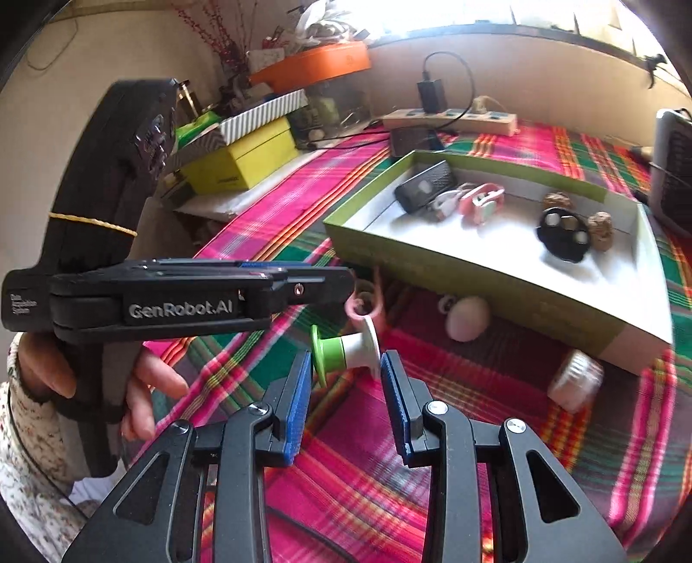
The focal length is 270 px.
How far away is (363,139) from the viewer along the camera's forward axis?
0.443 meters

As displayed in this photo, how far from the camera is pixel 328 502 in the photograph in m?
0.099

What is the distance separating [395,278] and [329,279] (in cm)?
6.3

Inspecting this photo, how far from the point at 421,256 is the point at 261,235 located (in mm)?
204

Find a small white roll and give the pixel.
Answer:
[578, 381]

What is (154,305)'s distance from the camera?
0.062 m

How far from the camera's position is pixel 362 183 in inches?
11.93

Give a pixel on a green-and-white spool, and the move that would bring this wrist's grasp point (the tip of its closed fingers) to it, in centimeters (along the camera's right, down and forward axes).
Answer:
(346, 349), offset (0.0, -0.8, -0.4)

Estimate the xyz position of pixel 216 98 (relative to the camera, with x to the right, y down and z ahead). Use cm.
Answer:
(-51.3, -77.2, 77.2)

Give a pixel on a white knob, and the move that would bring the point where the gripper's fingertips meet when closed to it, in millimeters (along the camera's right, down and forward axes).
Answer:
(468, 318), offset (62, -23, -5)

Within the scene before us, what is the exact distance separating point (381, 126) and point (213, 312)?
22.07 inches

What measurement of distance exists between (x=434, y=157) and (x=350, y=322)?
0.191 m

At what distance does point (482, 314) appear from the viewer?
0.403 ft

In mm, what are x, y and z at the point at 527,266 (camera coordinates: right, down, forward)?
(126, -17, 152)

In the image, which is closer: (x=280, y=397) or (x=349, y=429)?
(x=280, y=397)

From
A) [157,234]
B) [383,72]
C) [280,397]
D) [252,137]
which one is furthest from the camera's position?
[157,234]

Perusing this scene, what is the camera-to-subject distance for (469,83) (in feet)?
1.298

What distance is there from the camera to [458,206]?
0.215 meters

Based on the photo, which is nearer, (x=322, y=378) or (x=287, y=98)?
(x=322, y=378)

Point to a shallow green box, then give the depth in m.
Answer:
[475, 264], 0.123 m

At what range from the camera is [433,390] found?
0.125 m
